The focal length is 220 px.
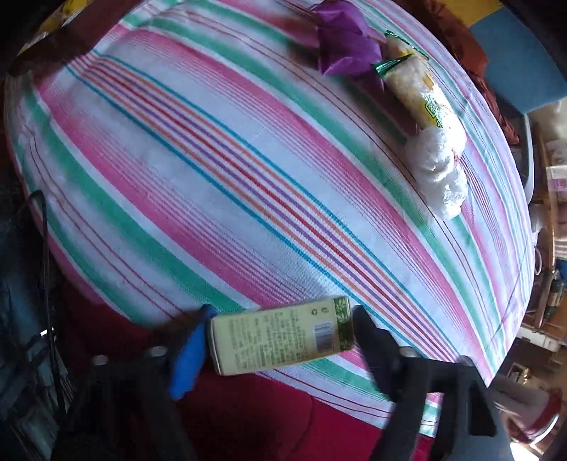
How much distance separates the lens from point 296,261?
0.131 m

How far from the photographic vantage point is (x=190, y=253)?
0.117 m

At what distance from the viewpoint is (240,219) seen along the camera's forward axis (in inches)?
4.79

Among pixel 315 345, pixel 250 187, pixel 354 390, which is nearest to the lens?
pixel 315 345

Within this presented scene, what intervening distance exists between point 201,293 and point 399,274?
140 millimetres

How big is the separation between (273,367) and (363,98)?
0.192 metres

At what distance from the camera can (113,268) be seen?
0.107m

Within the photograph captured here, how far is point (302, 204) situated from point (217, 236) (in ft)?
0.175

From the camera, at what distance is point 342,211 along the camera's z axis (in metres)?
0.135

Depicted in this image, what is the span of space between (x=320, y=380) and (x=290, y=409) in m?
0.048

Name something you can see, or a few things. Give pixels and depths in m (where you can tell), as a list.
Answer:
- red cloth (269, 415): 0.092 m
- yellow snack pack (422, 94): 0.107 m
- white plastic wad (438, 174): 0.119 m
- purple packet (346, 46)
- pale green box (282, 335): 0.099 m

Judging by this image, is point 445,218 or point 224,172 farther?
point 445,218

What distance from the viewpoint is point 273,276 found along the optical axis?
128mm

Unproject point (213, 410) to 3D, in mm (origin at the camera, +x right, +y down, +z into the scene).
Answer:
(-35, 83, 84)

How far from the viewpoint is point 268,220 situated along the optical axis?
4.92 inches

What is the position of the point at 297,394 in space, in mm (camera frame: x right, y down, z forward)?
(10, 94, 118)

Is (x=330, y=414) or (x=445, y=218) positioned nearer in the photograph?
(x=330, y=414)

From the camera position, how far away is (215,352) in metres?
0.093
